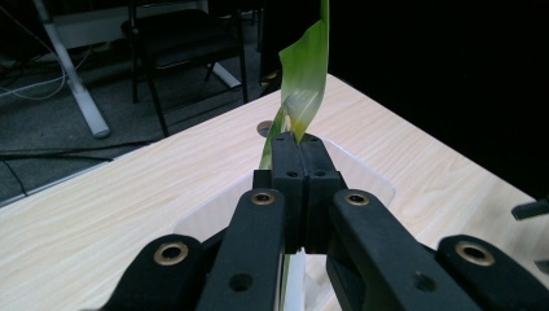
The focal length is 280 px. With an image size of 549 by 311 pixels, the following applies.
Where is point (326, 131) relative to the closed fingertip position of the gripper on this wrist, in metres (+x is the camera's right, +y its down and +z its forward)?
(0.088, -0.047, 0.415)

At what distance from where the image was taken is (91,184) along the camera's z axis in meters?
0.400

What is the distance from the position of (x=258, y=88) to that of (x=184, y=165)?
1.306m

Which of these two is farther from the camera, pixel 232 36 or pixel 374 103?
pixel 232 36

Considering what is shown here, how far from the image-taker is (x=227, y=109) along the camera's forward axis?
152.6 centimetres

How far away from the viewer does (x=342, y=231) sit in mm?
70

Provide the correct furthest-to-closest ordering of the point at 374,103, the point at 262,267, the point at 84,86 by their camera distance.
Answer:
the point at 84,86
the point at 374,103
the point at 262,267

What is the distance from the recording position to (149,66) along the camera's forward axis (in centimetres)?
106.7

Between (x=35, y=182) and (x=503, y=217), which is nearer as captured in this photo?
(x=503, y=217)

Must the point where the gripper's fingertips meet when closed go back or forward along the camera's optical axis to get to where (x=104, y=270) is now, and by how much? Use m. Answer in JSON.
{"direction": "forward", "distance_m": 0.211}

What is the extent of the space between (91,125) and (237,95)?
75.6 cm

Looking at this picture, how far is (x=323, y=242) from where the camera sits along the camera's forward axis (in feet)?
0.286

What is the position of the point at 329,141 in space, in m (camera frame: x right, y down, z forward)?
(0.073, -0.018, 0.372)

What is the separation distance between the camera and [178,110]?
1.488 meters

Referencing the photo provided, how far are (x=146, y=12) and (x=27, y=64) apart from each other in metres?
0.924

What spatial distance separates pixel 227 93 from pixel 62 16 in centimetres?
82.9

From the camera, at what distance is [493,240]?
403mm

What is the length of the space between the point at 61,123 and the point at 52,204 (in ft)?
4.149

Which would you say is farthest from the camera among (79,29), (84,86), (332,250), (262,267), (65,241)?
(84,86)

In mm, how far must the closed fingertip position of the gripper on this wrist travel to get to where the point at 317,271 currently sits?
275

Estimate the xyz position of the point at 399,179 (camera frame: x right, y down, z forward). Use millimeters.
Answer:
(206, 39, 462)

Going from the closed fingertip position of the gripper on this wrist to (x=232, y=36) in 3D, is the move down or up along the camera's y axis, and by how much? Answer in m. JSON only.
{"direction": "up", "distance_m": 0.516}

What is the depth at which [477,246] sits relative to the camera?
0.060 metres

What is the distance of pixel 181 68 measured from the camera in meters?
1.104

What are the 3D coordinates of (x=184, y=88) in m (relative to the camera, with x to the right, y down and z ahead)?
(-0.522, -0.388, 1.627)

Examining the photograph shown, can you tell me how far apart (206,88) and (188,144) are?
1.260 metres

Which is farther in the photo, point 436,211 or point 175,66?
point 175,66
